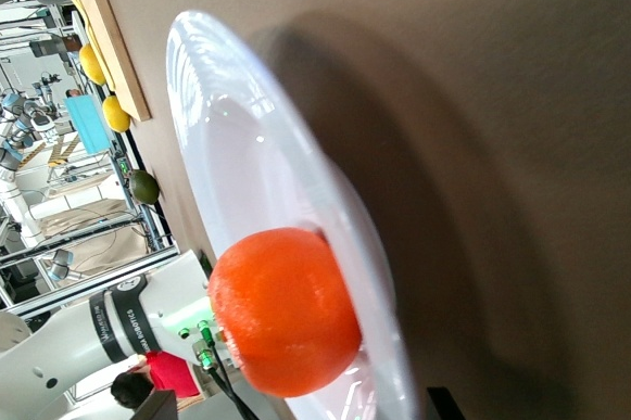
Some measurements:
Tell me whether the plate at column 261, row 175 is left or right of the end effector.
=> left
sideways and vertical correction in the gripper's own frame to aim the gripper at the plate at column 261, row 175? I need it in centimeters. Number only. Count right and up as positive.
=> -2.4, 8.7
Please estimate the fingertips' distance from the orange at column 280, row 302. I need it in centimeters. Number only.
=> 3.8
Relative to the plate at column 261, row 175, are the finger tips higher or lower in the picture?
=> lower
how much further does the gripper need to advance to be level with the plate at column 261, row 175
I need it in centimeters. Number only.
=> 6.4
